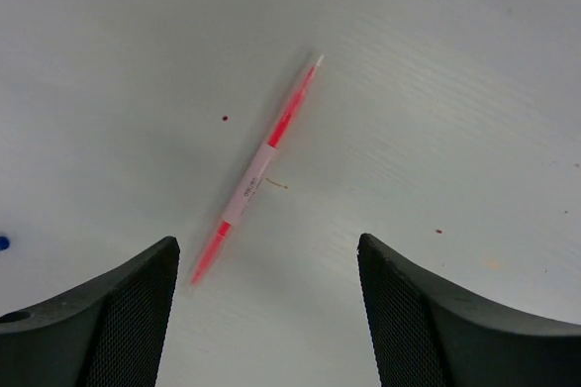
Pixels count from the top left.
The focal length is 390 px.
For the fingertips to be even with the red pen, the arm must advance 7 cm.
